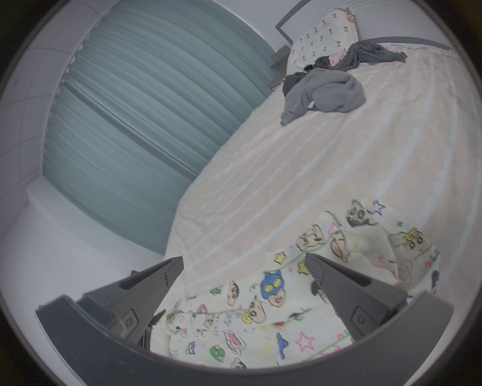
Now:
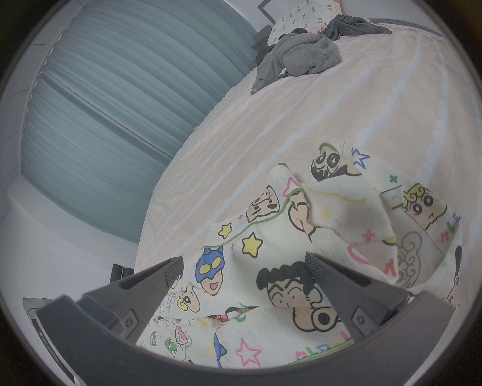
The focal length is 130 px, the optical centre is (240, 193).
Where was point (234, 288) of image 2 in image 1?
[294, 298]
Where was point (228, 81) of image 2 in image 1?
[249, 102]
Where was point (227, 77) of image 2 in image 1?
[249, 97]
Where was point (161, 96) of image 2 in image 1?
[187, 115]
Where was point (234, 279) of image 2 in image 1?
[294, 291]
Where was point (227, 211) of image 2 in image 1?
[275, 240]
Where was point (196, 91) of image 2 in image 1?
[220, 111]
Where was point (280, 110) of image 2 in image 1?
[314, 150]
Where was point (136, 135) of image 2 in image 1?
[162, 151]
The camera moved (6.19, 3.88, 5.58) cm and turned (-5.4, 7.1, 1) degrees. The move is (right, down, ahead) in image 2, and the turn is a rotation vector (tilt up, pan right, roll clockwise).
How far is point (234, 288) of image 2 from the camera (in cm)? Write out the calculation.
Same point in image 1: (294, 298)
Lens distortion: too large to triangulate
Depth by eye: about 10.1 cm
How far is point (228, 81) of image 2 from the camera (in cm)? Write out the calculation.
Same point in image 1: (249, 102)
Lens distortion: too large to triangulate
Depth by eye: about 109.5 cm
